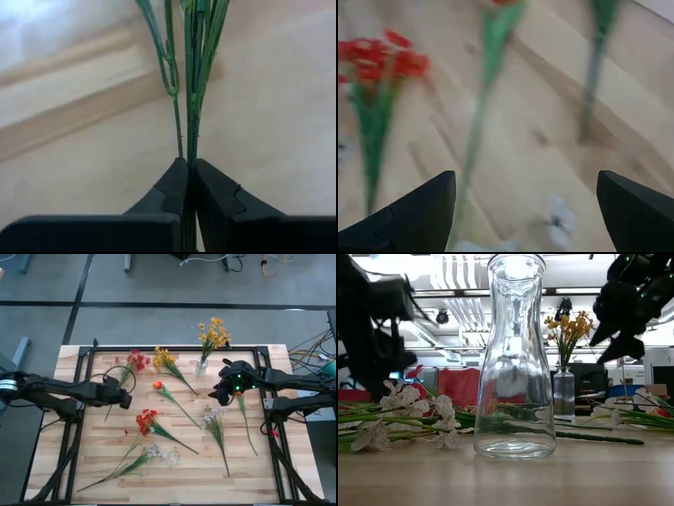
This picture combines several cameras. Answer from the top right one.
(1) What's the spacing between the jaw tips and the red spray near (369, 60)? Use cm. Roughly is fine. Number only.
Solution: 32
